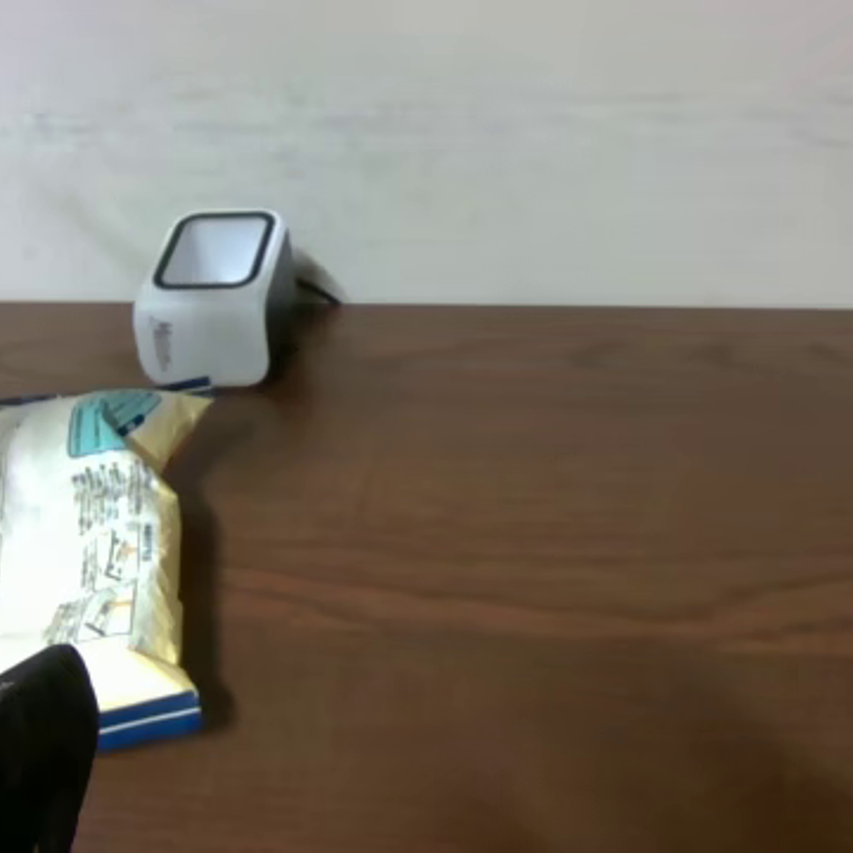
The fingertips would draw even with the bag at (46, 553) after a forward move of 0.184 m.
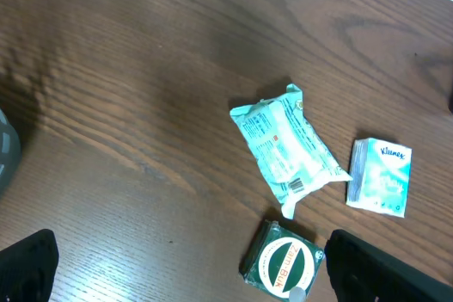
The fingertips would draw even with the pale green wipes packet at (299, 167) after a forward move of 0.165 m.
